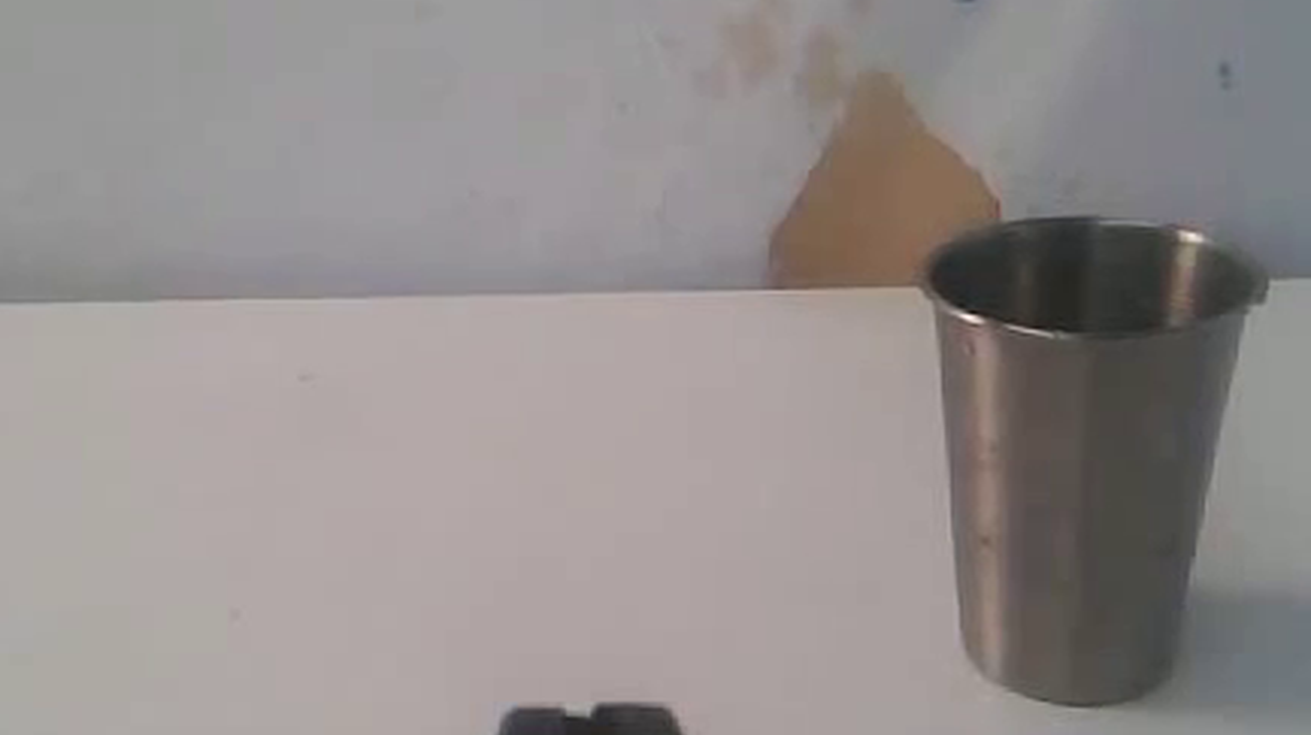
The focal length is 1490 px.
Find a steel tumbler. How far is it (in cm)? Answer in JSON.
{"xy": [1088, 461], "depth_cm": 38.9}
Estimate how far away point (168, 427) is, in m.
0.640
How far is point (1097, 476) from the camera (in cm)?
39.2
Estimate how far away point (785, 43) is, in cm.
71.3
